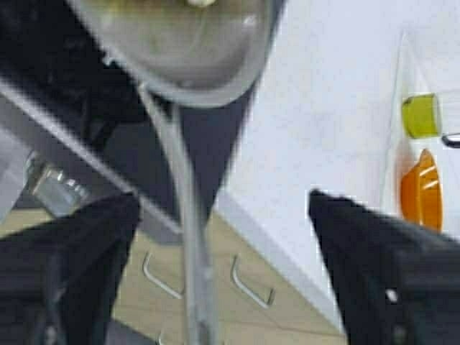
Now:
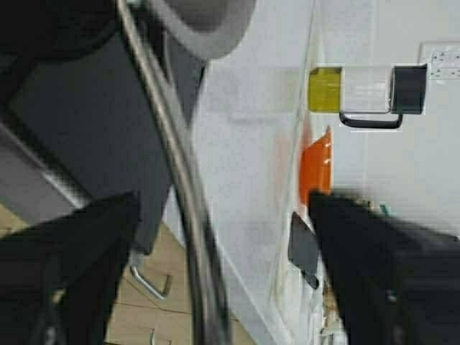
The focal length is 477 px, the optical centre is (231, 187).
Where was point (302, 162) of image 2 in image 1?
[400, 186]
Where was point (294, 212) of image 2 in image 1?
hidden
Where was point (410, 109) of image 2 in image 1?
out of view
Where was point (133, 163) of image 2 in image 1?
hidden
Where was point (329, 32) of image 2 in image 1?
[425, 62]
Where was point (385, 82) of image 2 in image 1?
out of view
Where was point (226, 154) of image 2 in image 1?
[284, 175]
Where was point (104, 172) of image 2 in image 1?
[157, 183]
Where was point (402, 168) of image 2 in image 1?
out of view
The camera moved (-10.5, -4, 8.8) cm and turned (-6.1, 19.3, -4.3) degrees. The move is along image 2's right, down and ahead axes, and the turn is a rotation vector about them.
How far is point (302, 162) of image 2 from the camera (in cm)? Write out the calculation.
In image 1: (400, 186)
Lens distortion: small
With the camera's turn undone = (400, 186) rotated by (6.1, -19.3, 4.3) degrees = (235, 142)
Shift in x = 235 - 302 = -67 px
Pixels from centre = 235 - 231 = 4 px
Depth = (focal length * move right - pixels from centre * move ahead) / shift = (477 * (-10.5) - 4 * 8.8) / (-67) = (-5008.5 - 35.2) / (-67) = -5043.7 / (-67) = 75.3 cm
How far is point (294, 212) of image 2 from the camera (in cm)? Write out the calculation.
In image 1: hidden, so can't triangulate
Depth ~ 72.4 cm
